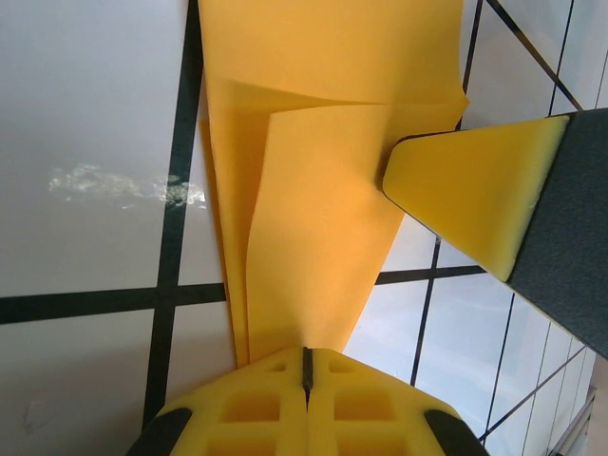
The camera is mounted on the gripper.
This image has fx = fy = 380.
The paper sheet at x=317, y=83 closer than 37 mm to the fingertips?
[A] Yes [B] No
[B]
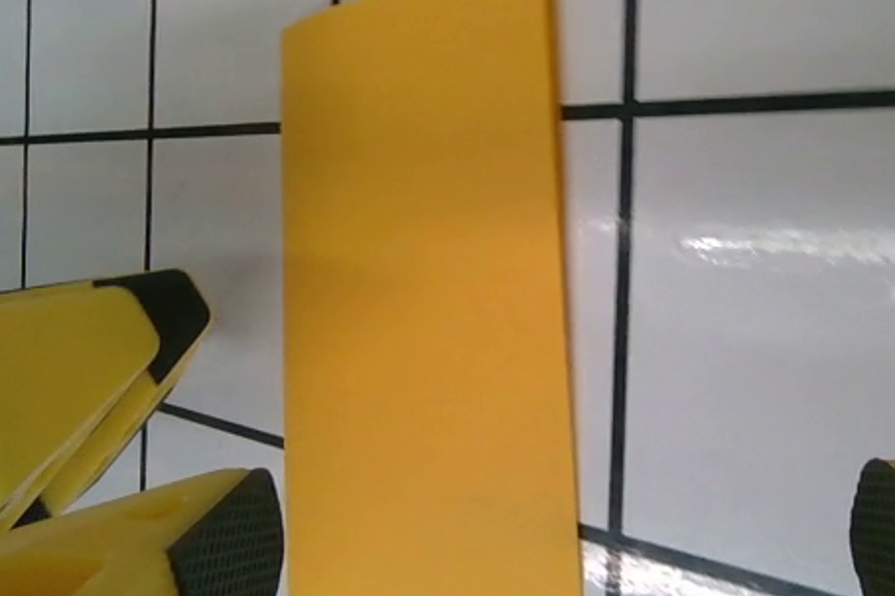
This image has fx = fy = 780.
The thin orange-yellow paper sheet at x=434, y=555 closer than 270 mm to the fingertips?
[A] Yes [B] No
[A]
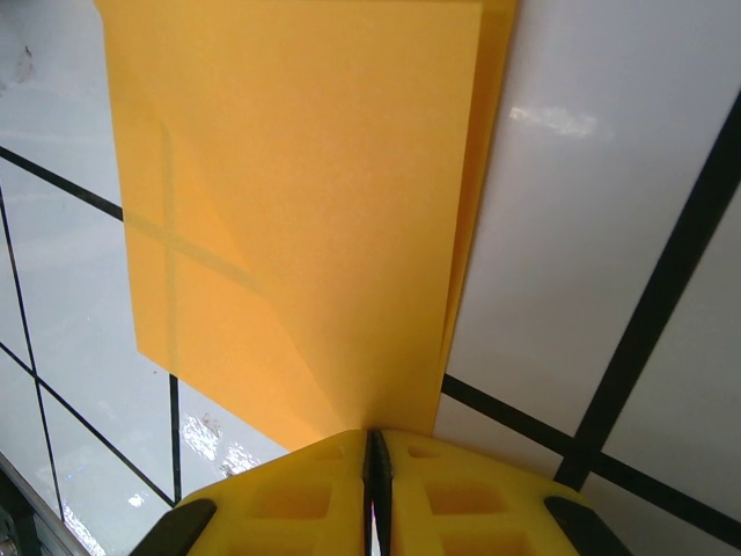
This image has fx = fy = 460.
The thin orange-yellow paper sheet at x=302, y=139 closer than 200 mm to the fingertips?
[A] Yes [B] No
[A]
